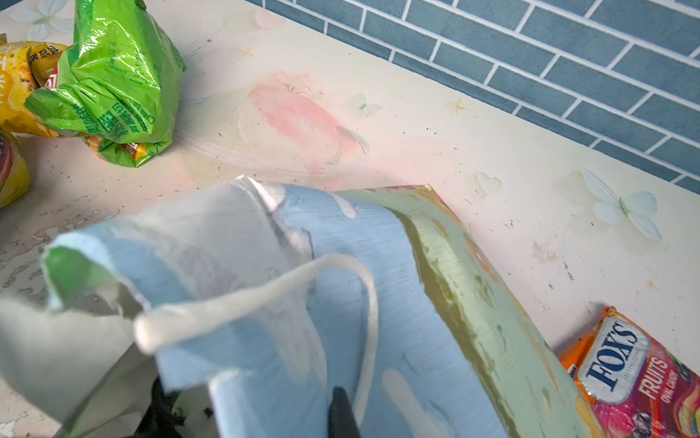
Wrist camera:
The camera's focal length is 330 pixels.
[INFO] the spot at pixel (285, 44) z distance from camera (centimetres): 51.8
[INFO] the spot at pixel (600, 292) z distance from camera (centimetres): 41.0
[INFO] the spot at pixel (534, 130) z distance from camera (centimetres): 53.3
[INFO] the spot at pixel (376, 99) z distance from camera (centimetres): 49.4
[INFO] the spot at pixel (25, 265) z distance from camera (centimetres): 27.9
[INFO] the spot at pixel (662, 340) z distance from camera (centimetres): 39.5
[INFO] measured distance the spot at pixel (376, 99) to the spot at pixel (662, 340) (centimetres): 42.7
